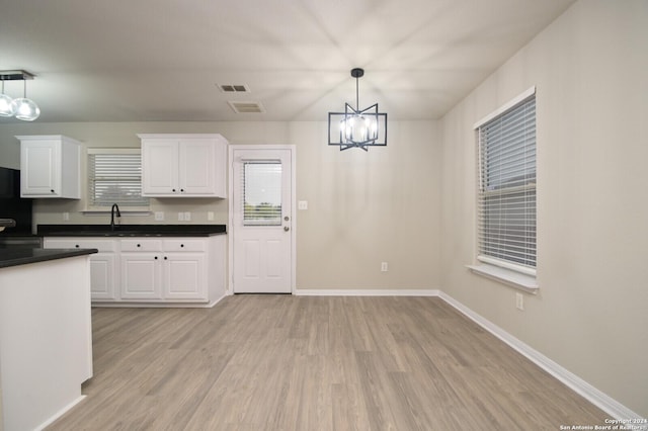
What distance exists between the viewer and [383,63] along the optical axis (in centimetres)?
239

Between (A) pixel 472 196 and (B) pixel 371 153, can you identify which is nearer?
(A) pixel 472 196

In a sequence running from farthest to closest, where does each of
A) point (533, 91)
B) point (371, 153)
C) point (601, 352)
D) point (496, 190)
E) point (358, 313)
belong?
point (371, 153), point (358, 313), point (496, 190), point (533, 91), point (601, 352)

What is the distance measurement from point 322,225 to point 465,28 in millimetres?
2639

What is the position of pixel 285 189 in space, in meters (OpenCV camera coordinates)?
(-0.57, -0.38, 3.83)

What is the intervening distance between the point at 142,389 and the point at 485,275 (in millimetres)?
2963

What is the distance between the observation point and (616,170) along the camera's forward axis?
1.46 metres

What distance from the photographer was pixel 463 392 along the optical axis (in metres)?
1.63

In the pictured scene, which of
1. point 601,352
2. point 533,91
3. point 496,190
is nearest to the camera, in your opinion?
point 601,352

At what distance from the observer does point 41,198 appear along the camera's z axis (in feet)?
12.5

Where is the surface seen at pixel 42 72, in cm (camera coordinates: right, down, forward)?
(-274, -139, 254)

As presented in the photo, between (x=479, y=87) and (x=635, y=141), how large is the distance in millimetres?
1737

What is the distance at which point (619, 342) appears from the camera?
143cm

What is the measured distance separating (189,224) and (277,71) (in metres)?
2.51

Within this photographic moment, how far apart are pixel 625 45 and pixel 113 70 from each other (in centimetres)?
385

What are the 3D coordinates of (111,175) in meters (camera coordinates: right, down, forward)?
(-3.12, -0.59, 3.85)

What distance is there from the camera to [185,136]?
348 cm

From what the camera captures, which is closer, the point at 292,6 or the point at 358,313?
the point at 292,6

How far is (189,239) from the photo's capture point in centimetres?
323

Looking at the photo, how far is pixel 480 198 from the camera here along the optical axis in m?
2.86

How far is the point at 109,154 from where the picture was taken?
384 cm

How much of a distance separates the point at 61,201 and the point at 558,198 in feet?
19.2

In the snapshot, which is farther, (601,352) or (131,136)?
(131,136)
